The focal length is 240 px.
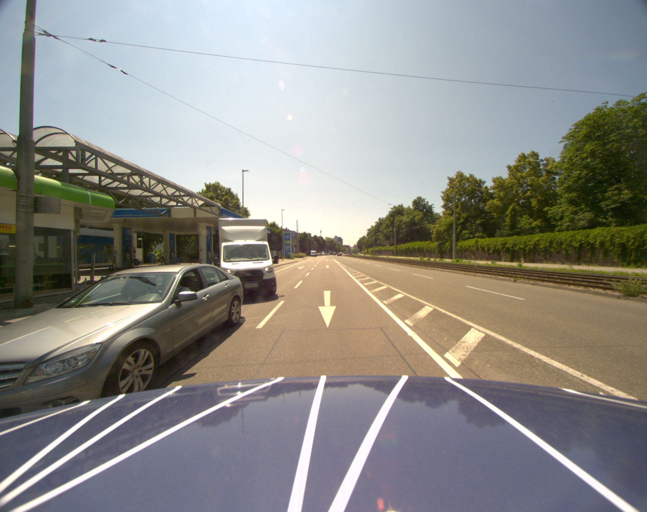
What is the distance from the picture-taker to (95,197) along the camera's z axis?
9.19 m

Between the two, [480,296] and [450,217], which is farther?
[450,217]

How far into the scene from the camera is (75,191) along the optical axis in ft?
27.8

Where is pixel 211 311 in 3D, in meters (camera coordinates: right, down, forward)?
(-1.99, 0.98, 4.31)

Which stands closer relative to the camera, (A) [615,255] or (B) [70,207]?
(B) [70,207]

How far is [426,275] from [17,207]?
18800 millimetres

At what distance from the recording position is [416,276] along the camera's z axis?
1568cm

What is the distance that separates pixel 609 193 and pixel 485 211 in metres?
21.7

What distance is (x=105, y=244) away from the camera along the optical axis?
2956cm

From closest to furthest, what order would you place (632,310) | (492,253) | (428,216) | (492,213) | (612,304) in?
(632,310)
(612,304)
(492,253)
(492,213)
(428,216)

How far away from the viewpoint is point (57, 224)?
876 cm

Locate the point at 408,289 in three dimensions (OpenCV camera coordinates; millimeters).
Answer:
(3647, 1430, 10402)

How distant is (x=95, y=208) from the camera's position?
29.6 ft

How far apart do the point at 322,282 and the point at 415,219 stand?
59.7 m

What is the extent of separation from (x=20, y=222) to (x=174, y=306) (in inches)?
290

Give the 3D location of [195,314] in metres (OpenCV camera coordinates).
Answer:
(-2.05, 0.94, 3.87)

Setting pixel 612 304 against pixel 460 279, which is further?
pixel 460 279

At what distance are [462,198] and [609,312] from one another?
43.4 metres

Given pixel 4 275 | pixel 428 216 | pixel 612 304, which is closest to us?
pixel 612 304

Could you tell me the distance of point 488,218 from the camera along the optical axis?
123 ft

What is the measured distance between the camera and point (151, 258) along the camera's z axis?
37826mm

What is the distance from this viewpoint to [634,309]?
6.66 metres

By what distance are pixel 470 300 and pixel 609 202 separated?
22743 millimetres
